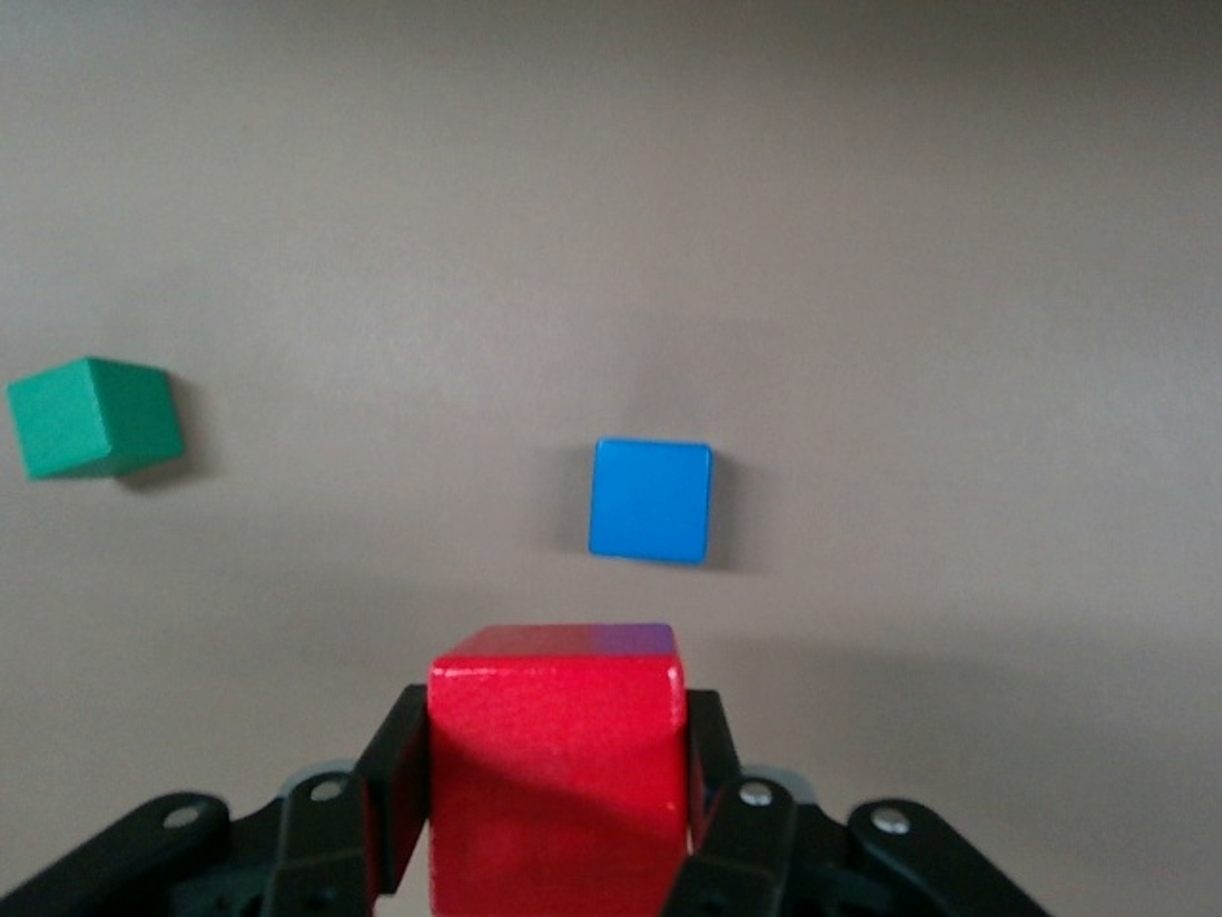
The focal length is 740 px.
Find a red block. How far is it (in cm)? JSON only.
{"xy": [556, 767], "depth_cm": 14.1}
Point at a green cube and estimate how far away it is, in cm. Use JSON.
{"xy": [96, 419], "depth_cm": 35.3}
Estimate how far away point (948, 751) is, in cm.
33.7
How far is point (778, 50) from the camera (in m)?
0.35
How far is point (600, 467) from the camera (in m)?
0.30
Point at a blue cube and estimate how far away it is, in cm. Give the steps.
Location: (650, 501)
Edge pixels: (590, 497), (710, 505)
Apparent size = √((710 − 590)² + (505 − 497)²) = 120 px
Actual size ≈ 4.9 cm
Distance from the camera = focal length × actual size / apparent size = 740 × 4.9 / 120 = 30.2 cm
